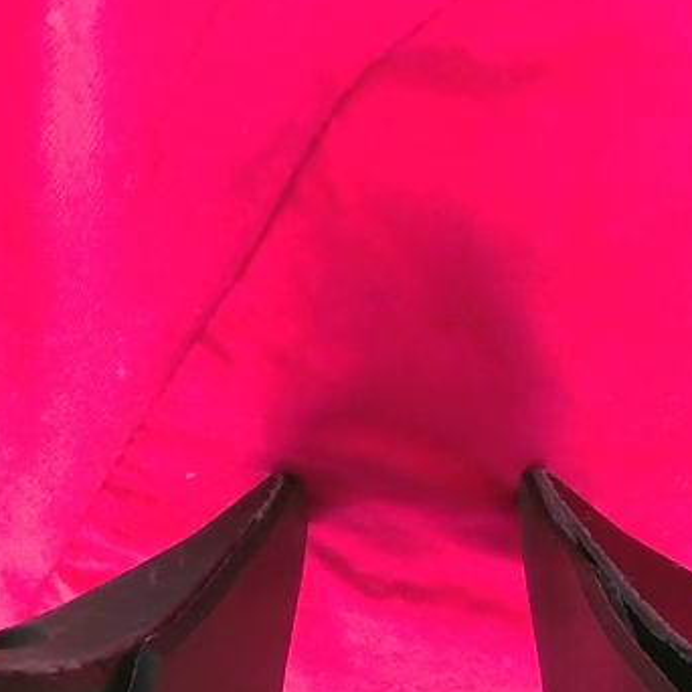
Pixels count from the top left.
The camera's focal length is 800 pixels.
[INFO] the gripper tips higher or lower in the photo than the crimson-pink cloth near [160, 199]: Lower.
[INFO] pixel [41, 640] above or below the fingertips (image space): Below.
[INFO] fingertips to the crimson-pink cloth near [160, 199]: 6.6 cm.
